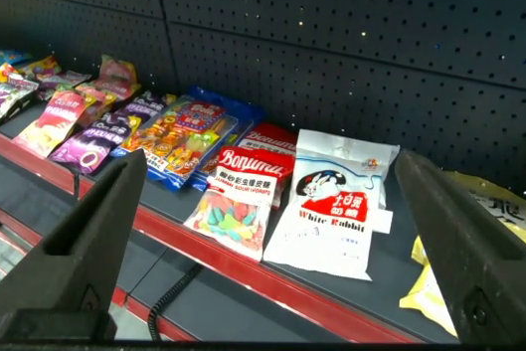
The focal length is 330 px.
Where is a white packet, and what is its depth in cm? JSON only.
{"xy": [321, 237], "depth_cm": 43.8}
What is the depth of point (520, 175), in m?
0.485
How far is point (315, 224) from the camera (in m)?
0.447
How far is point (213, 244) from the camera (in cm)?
46.4
